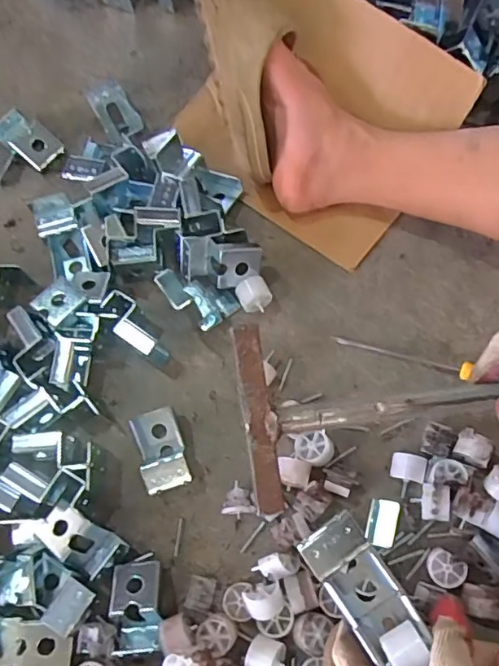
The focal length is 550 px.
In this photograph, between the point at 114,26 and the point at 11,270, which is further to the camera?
the point at 114,26

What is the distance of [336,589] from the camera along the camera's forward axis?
0.396 metres

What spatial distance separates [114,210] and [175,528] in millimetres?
375

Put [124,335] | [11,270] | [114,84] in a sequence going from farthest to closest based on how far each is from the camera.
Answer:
[114,84] → [11,270] → [124,335]

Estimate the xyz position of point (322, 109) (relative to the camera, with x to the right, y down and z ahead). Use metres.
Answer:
(0.082, -0.242, 0.631)

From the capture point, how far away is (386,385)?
22.67 inches

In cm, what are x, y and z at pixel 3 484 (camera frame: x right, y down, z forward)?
(-24.3, 15.1, 55.7)

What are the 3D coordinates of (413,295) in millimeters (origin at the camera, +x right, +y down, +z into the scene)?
(183, -42, 616)

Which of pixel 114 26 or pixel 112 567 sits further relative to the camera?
pixel 114 26

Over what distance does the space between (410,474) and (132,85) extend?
24.13 inches

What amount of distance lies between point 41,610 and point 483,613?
413mm

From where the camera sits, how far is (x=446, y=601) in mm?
359

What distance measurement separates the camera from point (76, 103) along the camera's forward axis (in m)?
0.797

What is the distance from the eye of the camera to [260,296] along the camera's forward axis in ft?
2.014

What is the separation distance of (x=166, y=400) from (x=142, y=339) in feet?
0.232

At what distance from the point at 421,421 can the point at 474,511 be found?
10.4 cm

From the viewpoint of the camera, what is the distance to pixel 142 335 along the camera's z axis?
1.960ft

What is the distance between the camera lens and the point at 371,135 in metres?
0.615

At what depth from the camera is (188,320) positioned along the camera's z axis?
639 mm

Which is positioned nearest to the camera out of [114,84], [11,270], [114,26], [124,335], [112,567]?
[112,567]

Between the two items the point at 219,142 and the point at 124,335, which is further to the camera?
the point at 219,142

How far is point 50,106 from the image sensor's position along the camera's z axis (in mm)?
804

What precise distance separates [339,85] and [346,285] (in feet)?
0.768
